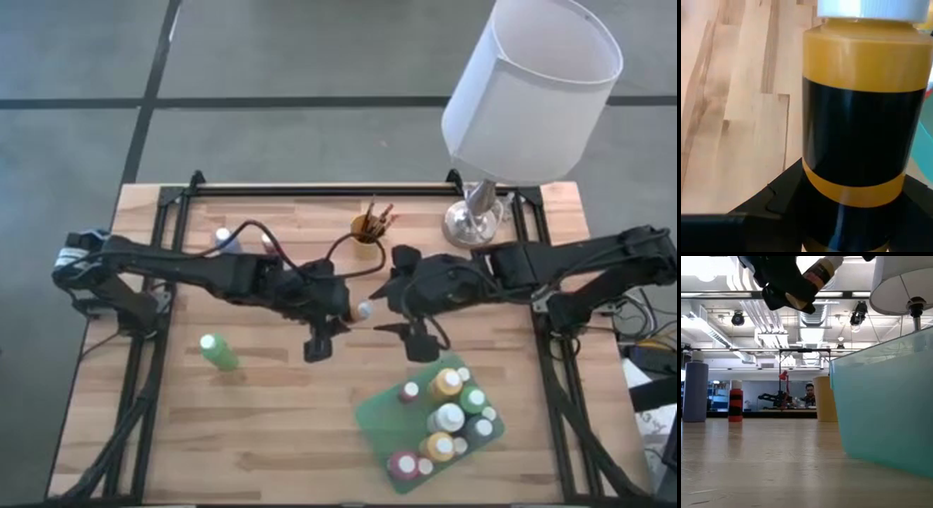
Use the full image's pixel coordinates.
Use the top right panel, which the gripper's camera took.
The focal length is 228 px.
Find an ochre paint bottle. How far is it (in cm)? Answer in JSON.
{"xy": [863, 105], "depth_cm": 5.4}
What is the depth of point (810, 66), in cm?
5.7
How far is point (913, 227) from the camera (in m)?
0.07
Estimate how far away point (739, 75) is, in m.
0.34
